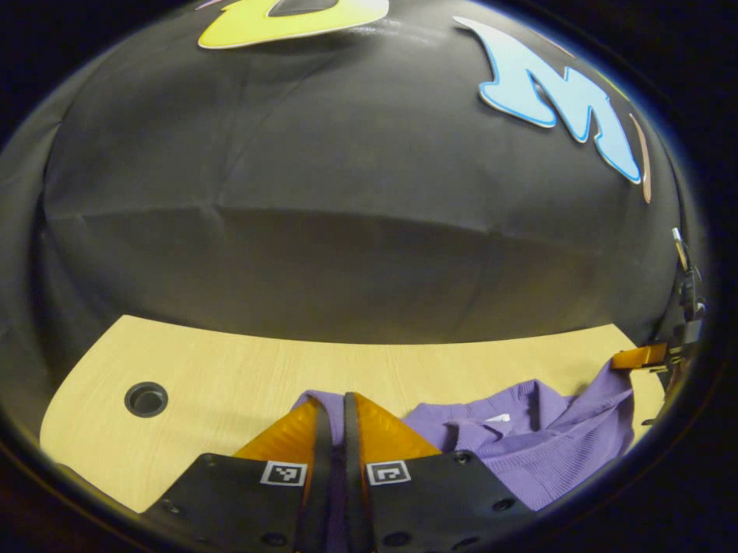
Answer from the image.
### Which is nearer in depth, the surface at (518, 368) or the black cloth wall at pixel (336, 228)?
The black cloth wall at pixel (336, 228)

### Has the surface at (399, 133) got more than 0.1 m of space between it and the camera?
Yes

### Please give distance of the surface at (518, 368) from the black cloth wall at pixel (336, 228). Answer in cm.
35.6 cm

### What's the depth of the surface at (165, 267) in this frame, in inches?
10.6 in

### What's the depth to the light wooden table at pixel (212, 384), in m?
0.206 m

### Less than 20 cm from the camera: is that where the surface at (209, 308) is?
No

